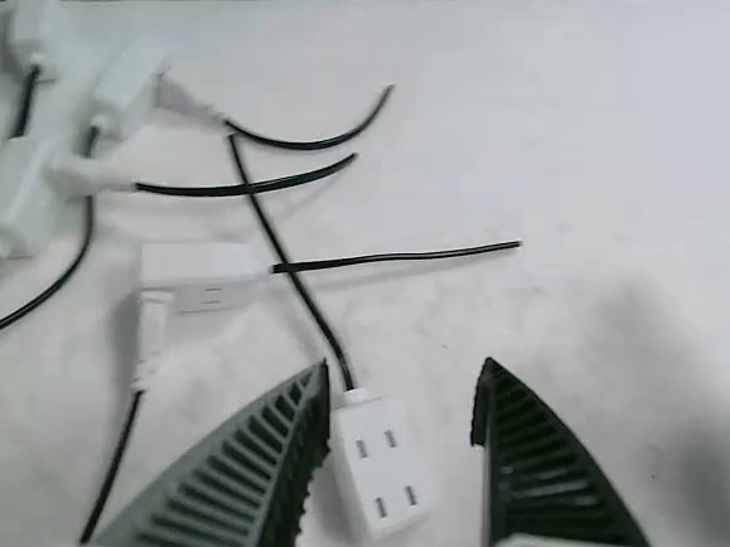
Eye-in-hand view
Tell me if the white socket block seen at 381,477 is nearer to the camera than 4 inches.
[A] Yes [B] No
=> B
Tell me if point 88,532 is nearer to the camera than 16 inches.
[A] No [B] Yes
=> B
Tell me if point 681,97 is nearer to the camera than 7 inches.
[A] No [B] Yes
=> A
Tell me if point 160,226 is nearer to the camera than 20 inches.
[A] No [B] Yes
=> B
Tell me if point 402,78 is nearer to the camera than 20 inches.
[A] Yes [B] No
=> A
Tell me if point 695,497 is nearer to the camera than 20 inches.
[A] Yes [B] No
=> A
